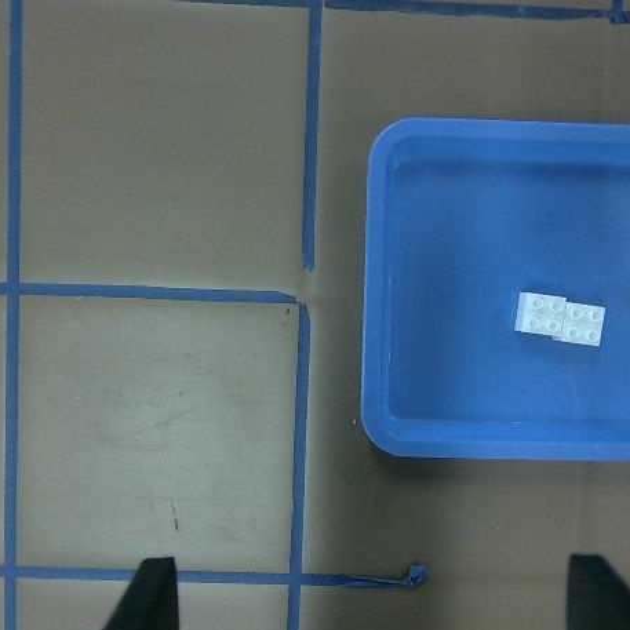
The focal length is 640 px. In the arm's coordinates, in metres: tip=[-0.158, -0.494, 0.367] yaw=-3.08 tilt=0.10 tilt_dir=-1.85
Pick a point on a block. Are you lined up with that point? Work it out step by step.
Block: pixel (541, 310)
Spot straight below the gripper: (330, 392)
Offset right in the picture ≈ 0.171 m
Offset up in the picture ≈ 0.066 m
Picture right, in the arm's axes = (cos(yaw), sin(yaw)) = (cos(-3.08), sin(-3.08)) = (-0.998, -0.062)
Picture up, in the arm's axes = (-sin(yaw), cos(yaw)) = (0.062, -0.998)
Move = offset right · picture right + offset up · picture up = 0.171 · (-0.998, -0.062) + 0.066 · (0.062, -0.998) = (-0.167, -0.076) m
Goal = tip + move = (-0.158, -0.494) + (-0.167, -0.076) = (-0.325, -0.570) m
Distance to move = √((-0.167)² + (-0.076)²) = 0.183 m
Lined up (within 0.02 m)? 0.183 ≥ 0.02, so no
